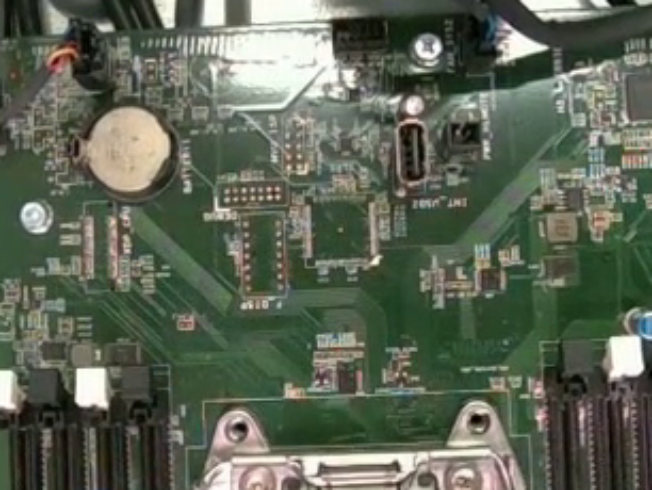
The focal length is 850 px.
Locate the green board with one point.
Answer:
[337,286]

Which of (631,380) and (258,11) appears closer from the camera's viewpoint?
(631,380)

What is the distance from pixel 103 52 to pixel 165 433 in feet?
0.296

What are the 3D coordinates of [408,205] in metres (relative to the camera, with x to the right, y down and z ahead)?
(0.019, -0.009, 0.200)

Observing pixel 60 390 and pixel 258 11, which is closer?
pixel 60 390

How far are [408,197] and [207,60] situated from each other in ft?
0.189

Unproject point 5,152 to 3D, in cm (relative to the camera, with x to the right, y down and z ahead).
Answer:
(-7.7, -2.2, 20.3)

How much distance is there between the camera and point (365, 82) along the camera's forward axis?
0.666 feet

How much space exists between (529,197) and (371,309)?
0.149ft

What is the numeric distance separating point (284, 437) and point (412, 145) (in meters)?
0.073

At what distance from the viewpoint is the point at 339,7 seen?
21.9 cm

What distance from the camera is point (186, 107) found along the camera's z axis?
20.3 cm

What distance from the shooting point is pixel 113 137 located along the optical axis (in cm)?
19.7

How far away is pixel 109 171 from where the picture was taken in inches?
7.69

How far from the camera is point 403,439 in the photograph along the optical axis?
0.194 meters

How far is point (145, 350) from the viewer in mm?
197

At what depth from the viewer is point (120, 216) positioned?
0.201 meters
